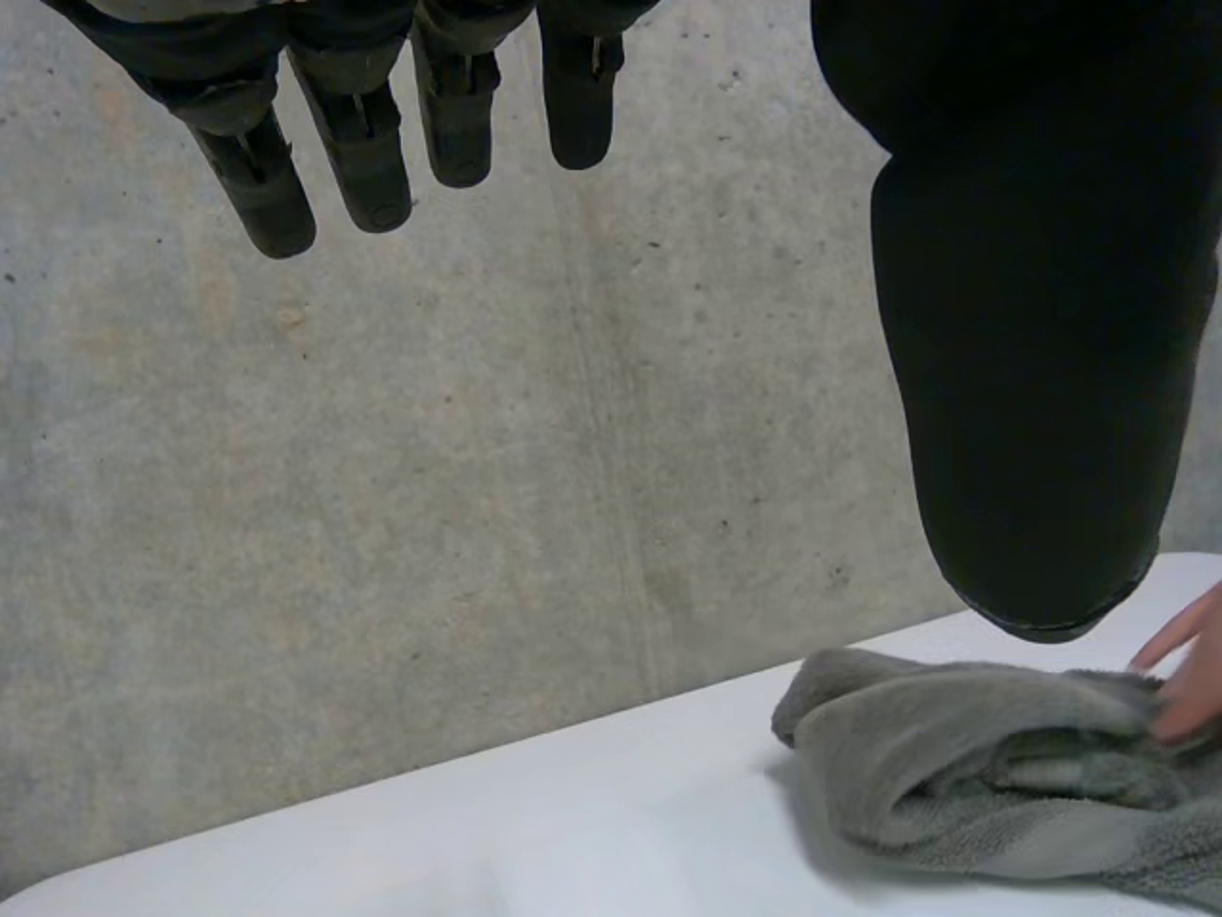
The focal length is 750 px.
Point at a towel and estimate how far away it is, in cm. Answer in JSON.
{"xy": [978, 768], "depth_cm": 40.5}
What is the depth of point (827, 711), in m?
0.450
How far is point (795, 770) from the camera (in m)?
0.550
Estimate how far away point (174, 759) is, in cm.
62.0
